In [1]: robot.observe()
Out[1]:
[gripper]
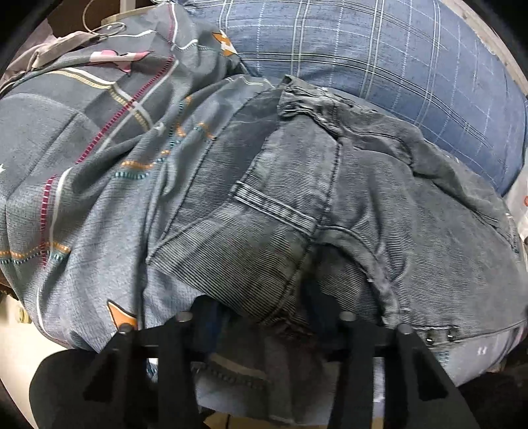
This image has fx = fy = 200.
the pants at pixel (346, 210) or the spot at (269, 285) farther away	pants at pixel (346, 210)
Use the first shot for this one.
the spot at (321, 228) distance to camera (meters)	0.131
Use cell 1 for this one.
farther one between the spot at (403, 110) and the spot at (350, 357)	spot at (403, 110)
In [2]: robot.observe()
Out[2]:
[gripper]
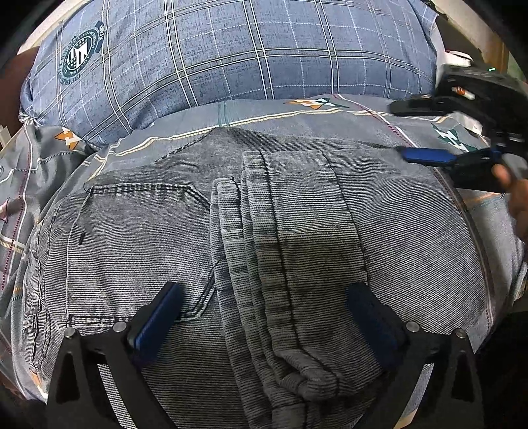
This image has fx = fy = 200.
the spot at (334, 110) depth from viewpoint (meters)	0.261
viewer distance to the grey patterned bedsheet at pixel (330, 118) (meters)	0.239
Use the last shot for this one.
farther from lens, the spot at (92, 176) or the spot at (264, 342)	spot at (92, 176)
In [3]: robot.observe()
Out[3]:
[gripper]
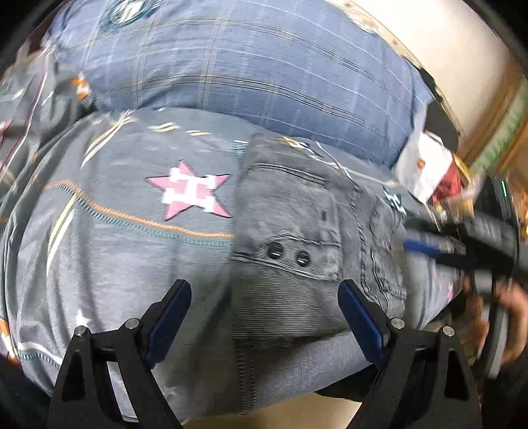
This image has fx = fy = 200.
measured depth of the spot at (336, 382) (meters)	0.150
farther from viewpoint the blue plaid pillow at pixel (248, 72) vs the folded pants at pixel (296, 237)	blue plaid pillow
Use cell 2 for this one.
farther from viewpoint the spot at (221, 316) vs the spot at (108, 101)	spot at (108, 101)
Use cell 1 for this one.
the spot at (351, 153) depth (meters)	0.166
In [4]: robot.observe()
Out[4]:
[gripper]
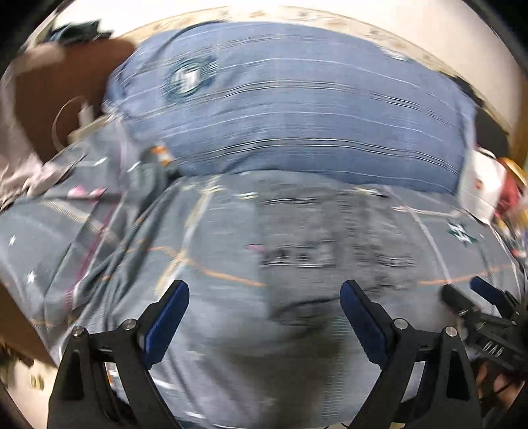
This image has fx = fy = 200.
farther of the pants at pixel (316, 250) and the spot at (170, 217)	spot at (170, 217)
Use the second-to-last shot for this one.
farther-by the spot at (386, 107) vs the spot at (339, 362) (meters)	0.336
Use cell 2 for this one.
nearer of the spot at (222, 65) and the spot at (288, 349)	spot at (288, 349)
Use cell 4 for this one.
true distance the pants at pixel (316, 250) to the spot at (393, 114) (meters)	0.478
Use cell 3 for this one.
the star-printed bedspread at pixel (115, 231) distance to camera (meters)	0.156
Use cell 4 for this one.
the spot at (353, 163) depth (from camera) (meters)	0.489
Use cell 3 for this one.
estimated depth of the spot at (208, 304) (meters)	0.151
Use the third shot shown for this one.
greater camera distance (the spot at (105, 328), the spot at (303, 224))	spot at (303, 224)
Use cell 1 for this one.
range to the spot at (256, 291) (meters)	0.104
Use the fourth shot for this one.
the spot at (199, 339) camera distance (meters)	0.173
